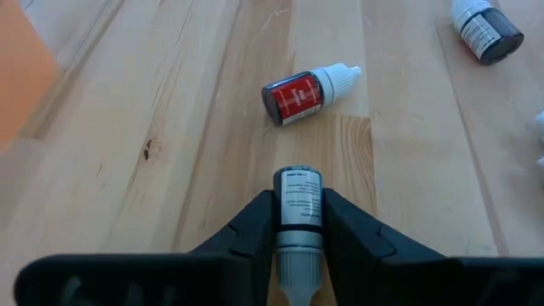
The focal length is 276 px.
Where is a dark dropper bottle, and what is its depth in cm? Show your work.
Pixel: (296, 200)
Endpoints: (276, 235), (321, 235)
Apparent size = 321 - 276 = 45 px
Actual size ≈ 1.5 cm
Depth = focal length × actual size / apparent size = 276 × 1.5 / 45 = 9.2 cm
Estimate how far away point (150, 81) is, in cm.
14.5
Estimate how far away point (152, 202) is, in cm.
11.4
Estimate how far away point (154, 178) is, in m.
0.119
